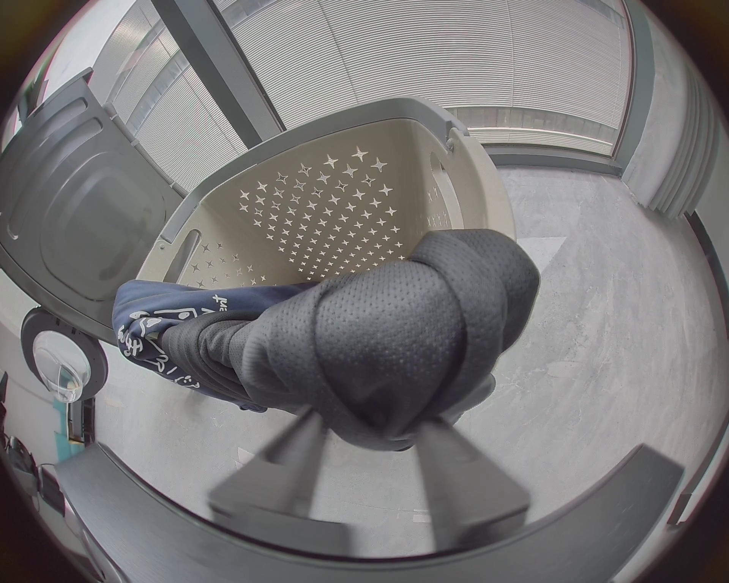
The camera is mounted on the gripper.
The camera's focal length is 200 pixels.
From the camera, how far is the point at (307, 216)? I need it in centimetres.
31.5
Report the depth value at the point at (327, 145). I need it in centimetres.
20.8
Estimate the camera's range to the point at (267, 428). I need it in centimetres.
37.5
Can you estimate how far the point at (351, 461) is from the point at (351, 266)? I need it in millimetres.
406
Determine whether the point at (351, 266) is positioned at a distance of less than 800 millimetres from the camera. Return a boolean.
true
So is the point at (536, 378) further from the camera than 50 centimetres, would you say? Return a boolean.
false
